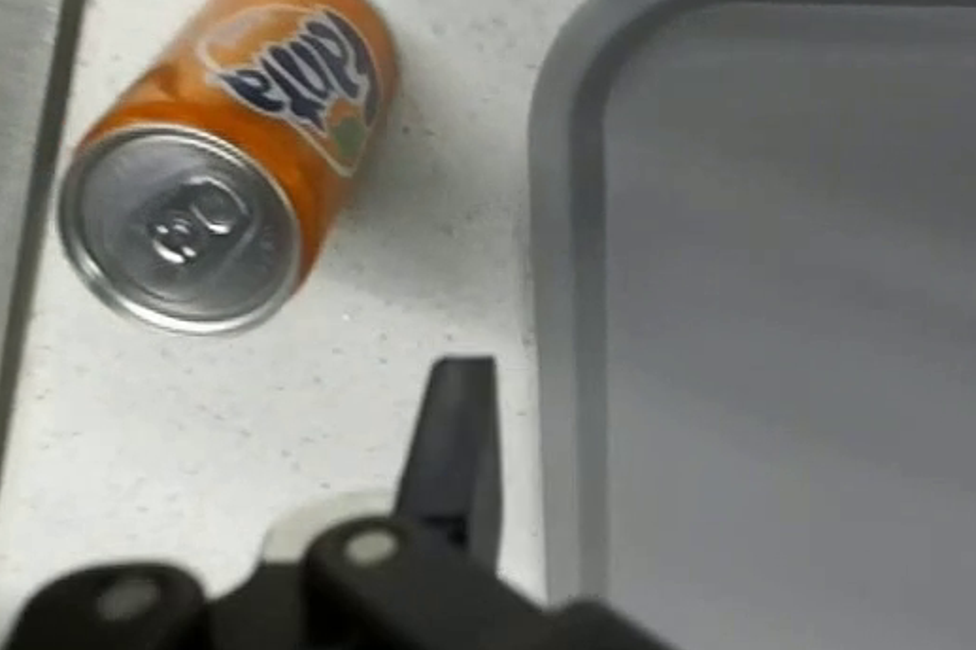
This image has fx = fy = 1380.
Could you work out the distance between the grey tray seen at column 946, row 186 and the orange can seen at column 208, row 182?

~8.2 inches

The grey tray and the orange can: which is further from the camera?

The grey tray, it's more distant.

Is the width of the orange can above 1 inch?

yep

